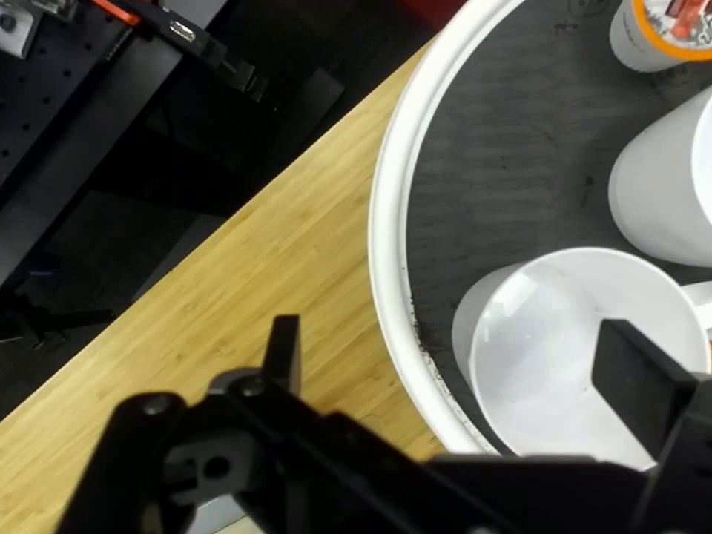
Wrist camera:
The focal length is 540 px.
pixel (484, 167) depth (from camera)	25.5 cm
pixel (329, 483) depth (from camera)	8.6 cm
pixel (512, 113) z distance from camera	25.4 cm
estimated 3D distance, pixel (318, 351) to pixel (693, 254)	29.1 cm
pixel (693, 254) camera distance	20.1 cm
